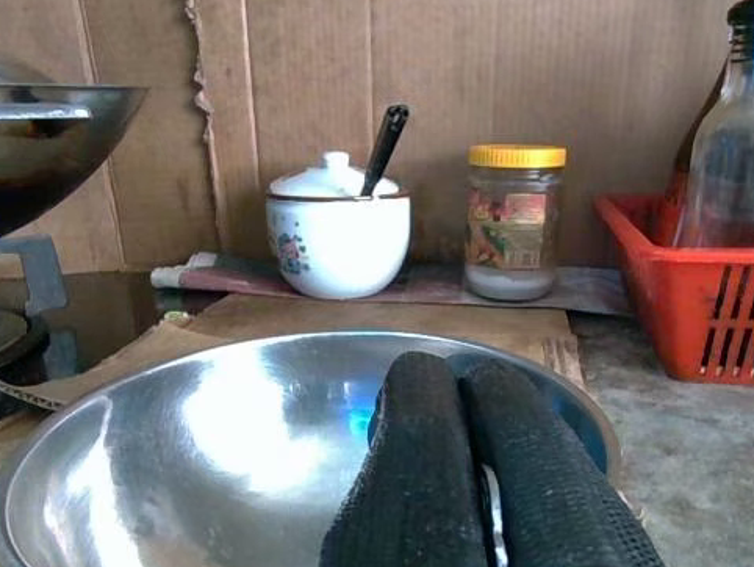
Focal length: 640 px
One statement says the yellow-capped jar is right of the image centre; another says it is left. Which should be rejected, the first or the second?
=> the second
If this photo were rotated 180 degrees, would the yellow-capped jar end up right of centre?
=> no
